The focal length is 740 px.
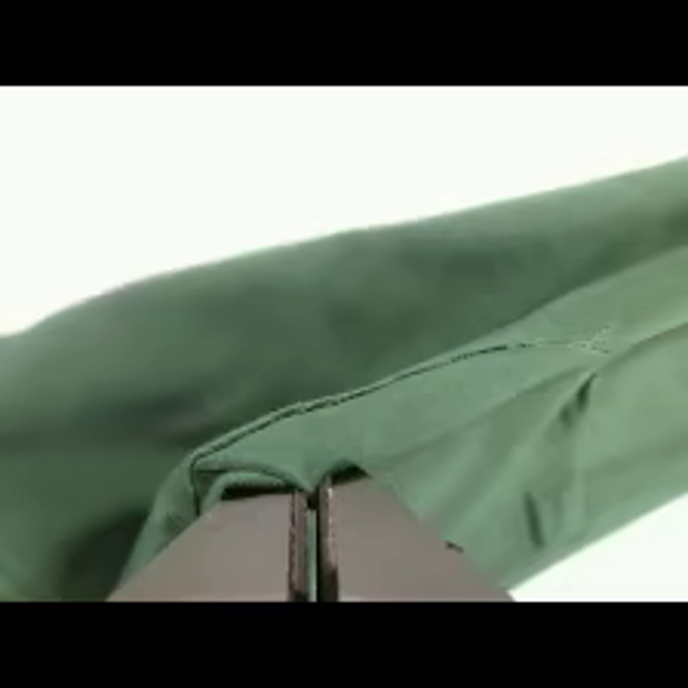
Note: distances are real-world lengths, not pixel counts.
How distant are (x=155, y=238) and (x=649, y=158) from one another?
0.218m

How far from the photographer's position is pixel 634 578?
36.2 cm

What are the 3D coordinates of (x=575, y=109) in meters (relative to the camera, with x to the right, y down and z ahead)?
(0.099, -0.096, 0.286)

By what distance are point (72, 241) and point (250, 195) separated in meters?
0.055

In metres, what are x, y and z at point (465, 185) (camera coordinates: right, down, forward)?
(0.052, -0.061, 0.264)

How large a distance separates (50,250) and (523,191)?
0.570 feet

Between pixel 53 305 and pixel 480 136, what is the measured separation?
15.9cm

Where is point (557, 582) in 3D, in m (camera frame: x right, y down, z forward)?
(0.106, 0.101, 0.329)

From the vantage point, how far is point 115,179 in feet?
0.663

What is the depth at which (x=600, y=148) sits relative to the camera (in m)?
0.296

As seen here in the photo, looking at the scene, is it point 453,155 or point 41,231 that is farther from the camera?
point 453,155

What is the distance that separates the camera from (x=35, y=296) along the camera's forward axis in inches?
7.72

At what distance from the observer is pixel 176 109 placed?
208 millimetres

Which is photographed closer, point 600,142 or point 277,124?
point 277,124

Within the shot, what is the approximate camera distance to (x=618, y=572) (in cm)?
35.4

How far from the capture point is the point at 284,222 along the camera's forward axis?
23.0 cm

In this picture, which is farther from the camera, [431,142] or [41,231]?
[431,142]

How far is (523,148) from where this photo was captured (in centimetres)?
27.5

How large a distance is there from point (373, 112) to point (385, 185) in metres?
0.024

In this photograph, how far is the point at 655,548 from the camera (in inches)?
14.44
